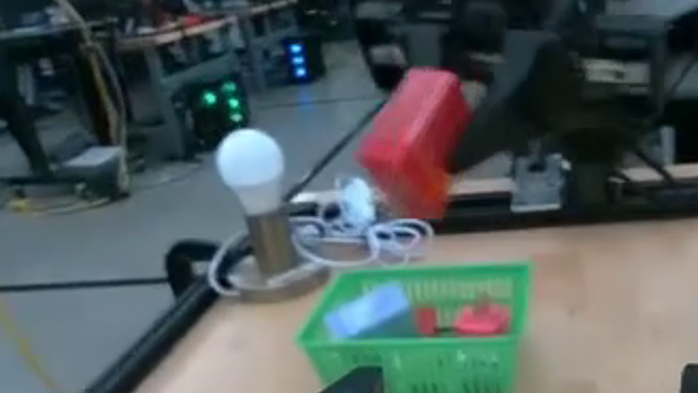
- distant one of pixel <143, 185>, the green tray near <416, 366>: Pixel <143, 185>
- distant one of pixel <571, 58>, pixel <1, 73>: Pixel <1, 73>
- distant one of pixel <296, 126>, pixel <215, 185>: Pixel <296, 126>
- direct distance pixel <143, 185>–the green tray near <416, 366>: 4.09m
- pixel <90, 204> depth estimate: 4.12m
- pixel <11, 90> camera range: 4.28m
- 3D distance between pixel <11, 90> and pixel <90, 204>: 0.79m
